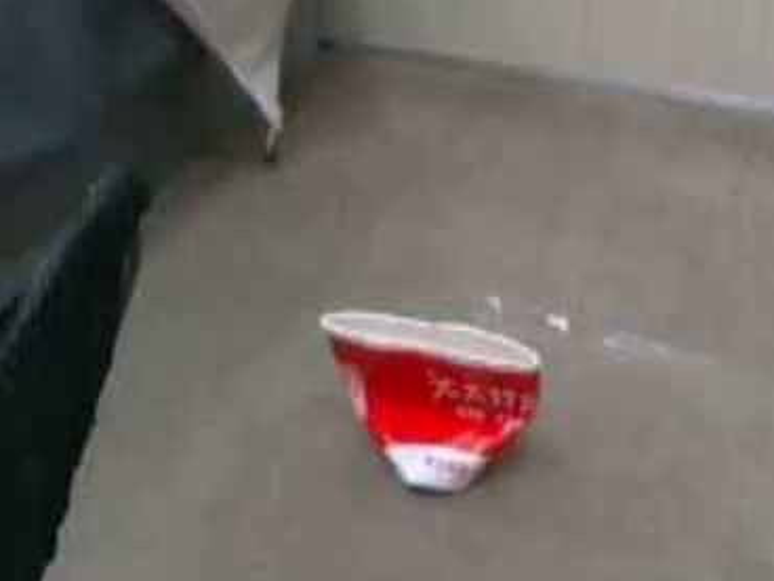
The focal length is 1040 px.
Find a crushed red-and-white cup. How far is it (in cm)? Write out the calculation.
Location: (442, 396)
Edges: (350, 395), (531, 420)
Span in the image = √((531 − 350)² + (420 − 395)²) = 183 px
True span ≈ 12.7 cm
Depth = focal length × true span ÷ span in the image = 1040 × 12.7 ÷ 183 = 72.2 cm
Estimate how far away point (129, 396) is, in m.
0.797
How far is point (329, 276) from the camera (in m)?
0.923
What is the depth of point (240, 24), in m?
1.011
